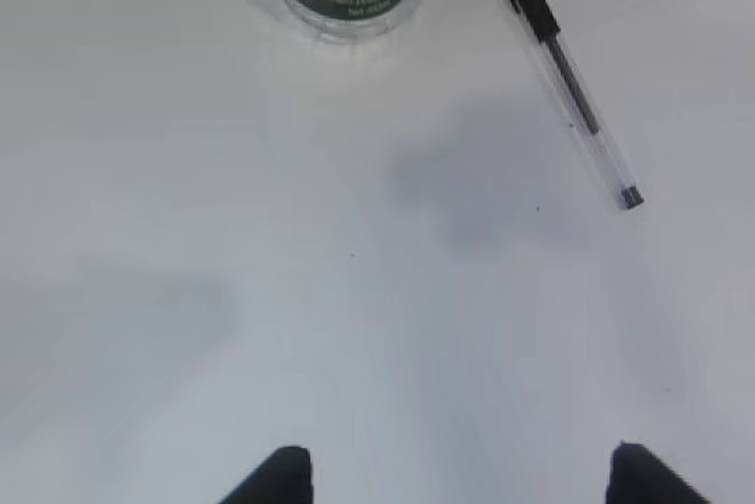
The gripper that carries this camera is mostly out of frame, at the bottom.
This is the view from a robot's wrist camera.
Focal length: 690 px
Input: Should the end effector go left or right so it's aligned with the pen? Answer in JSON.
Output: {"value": "right"}
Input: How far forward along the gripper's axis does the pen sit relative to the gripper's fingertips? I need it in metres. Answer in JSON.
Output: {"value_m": 0.225}
